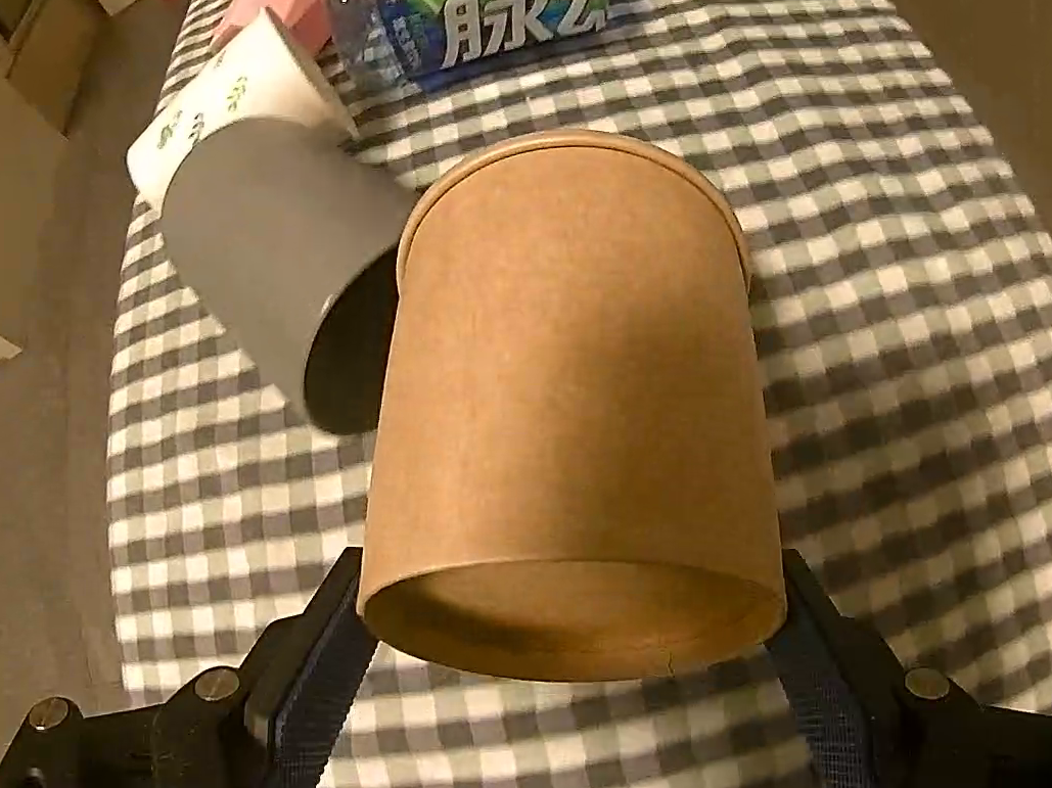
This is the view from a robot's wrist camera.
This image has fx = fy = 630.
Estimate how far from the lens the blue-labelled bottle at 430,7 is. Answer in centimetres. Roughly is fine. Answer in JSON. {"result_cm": 20}
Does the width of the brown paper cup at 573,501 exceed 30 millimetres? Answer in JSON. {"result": true}
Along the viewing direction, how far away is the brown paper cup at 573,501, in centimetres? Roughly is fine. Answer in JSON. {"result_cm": 8}
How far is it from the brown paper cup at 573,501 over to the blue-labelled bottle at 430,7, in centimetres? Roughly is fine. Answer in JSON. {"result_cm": 21}
